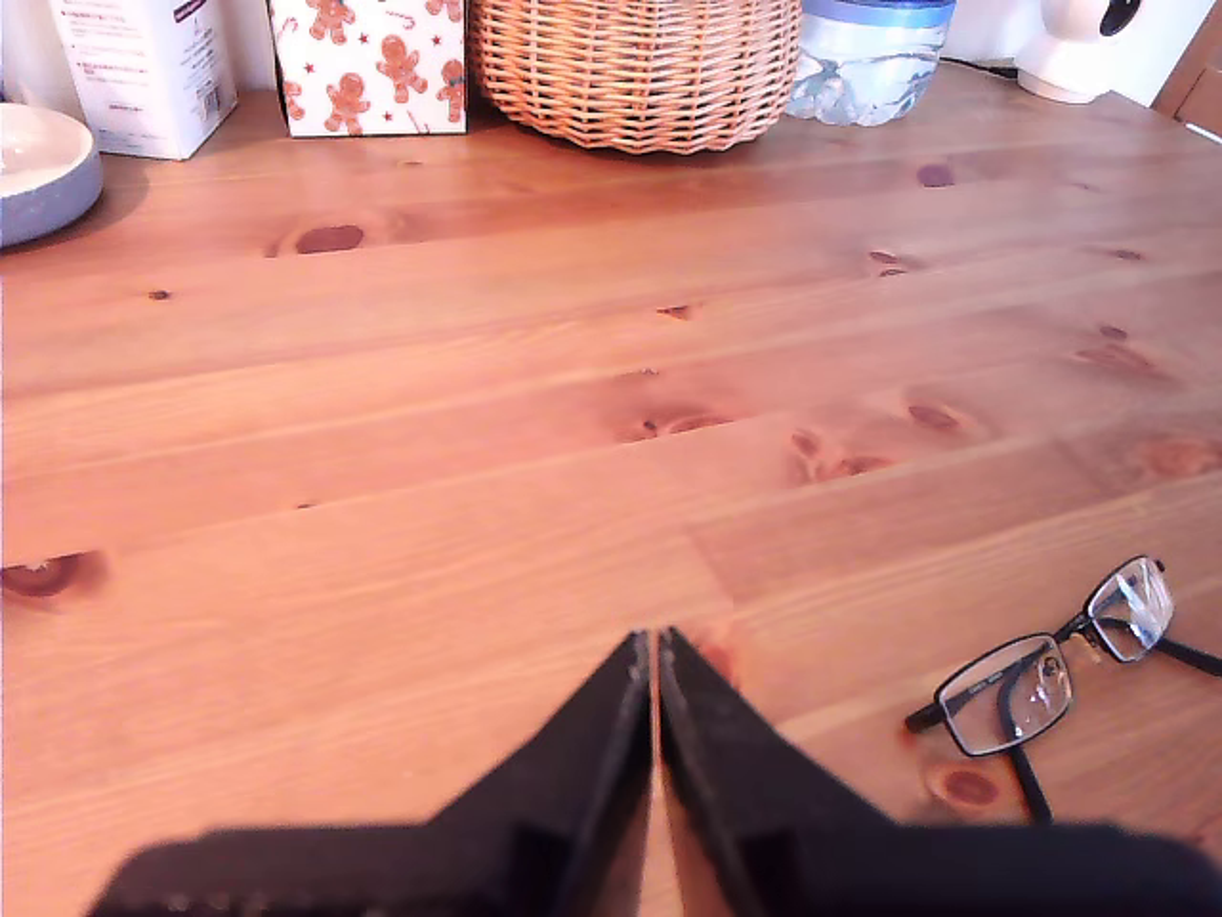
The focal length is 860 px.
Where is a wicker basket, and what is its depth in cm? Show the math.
Position in the image: (625, 75)
Edge pixels: (476, 76), (793, 76)
Apparent size = 793 - 476 = 317 px
Physical size ~ 18.7 cm
Distance from the camera = focal length * physical size / apparent size = 860 * 18.7 / 317 = 50.7 cm
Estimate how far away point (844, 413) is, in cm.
35.1
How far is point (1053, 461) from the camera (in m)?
0.338
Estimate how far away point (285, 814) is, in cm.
22.9
